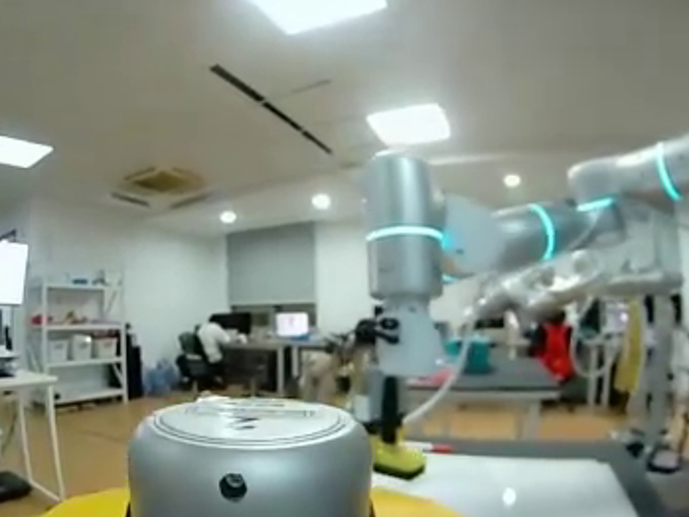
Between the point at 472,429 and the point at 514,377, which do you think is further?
the point at 472,429

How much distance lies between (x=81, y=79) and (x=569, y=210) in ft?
9.367

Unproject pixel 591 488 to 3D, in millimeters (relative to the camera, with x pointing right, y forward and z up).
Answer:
(397, 485, -320)

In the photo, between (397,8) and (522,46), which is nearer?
(397,8)

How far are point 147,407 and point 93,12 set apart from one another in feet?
13.353

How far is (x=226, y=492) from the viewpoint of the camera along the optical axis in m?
0.061

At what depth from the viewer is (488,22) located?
211.0cm

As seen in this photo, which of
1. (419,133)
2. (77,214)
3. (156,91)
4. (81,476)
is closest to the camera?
(81,476)

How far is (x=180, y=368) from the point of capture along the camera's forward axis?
15.821 ft

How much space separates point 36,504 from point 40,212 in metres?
3.768

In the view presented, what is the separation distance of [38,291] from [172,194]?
6.579 ft

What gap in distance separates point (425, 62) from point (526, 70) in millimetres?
735

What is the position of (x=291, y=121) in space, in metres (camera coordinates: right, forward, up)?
(-0.400, 3.318, 1.140)

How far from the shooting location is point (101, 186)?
4.120 metres

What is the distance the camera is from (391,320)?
49.3 cm

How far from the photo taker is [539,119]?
10.537 feet

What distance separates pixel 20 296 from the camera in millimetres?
1806

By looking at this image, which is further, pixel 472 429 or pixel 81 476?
pixel 472 429

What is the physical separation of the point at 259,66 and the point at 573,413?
428.5 cm

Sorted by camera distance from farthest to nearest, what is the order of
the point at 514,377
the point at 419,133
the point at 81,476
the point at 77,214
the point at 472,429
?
the point at 77,214
the point at 419,133
the point at 472,429
the point at 81,476
the point at 514,377

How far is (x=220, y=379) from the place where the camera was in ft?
16.757

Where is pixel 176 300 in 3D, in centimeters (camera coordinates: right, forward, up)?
(-227.6, 536.0, -55.9)

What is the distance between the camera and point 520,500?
0.486 metres
